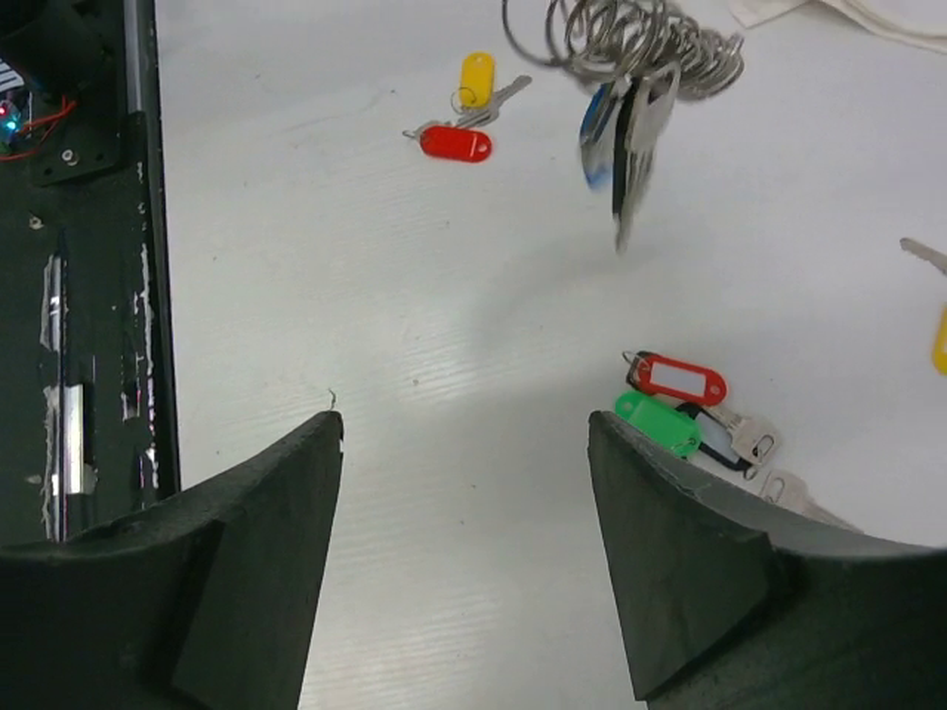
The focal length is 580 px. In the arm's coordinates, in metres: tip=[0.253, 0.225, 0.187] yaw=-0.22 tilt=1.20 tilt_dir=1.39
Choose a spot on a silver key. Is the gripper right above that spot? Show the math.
Silver key: pixel (755, 437)
Where the gripper would land: (502, 485)
Offset right in the picture ≈ 0.135 m
Offset up in the picture ≈ 0.022 m
Picture right, in the arm's axes = (cos(yaw), sin(yaw)) = (cos(-0.22), sin(-0.22)) = (0.976, -0.218)
Picture up, in the arm's axes = (-sin(yaw), cos(yaw)) = (0.218, 0.976)
Move = offset right × picture right + offset up × picture up = 0.135 × (0.976, -0.218) + 0.022 × (0.218, 0.976) = (0.137, -0.008) m
Target = tip + move = (0.253, 0.225) + (0.137, -0.008) = (0.390, 0.217) m
Distance to move = √(0.137² + (-0.008)²) = 0.137 m
Lined up (within 0.02 m)? 0.137 ≥ 0.02, so no
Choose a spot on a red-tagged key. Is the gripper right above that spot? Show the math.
Red-tagged key: pixel (441, 141)
Where the gripper would land: (502, 485)
Offset right in the picture ≈ -0.036 m
Offset up in the picture ≈ 0.225 m
Picture right, in the arm's axes = (cos(yaw), sin(yaw)) = (cos(-0.22), sin(-0.22)) = (0.976, -0.218)
Picture up, in the arm's axes = (-sin(yaw), cos(yaw)) = (0.218, 0.976)
Move = offset right × picture right + offset up × picture up = -0.036 × (0.976, -0.218) + 0.225 × (0.218, 0.976) = (0.014, 0.227) m
Target = tip + move = (0.253, 0.225) + (0.014, 0.227) = (0.267, 0.452) m
Distance to move = √(0.014² + 0.227²) = 0.227 m
Lined up (within 0.02 m)? 0.227 ≥ 0.02, so no
